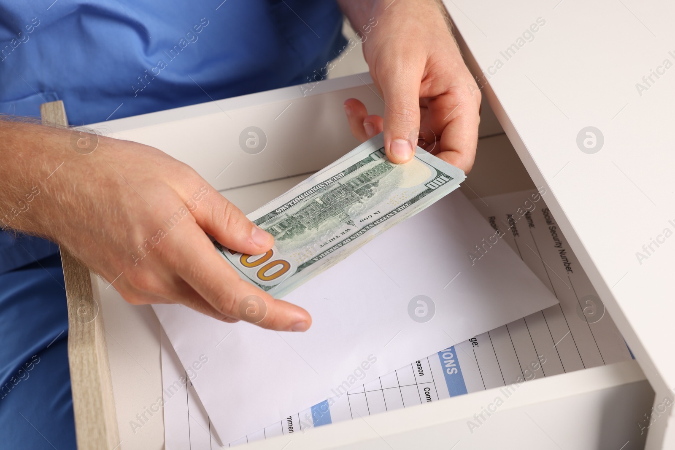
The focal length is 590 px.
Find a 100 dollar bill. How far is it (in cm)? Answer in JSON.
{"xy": [341, 212], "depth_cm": 35.9}
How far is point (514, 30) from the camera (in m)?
0.38
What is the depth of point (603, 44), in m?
0.36
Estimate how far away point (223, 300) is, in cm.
28.8
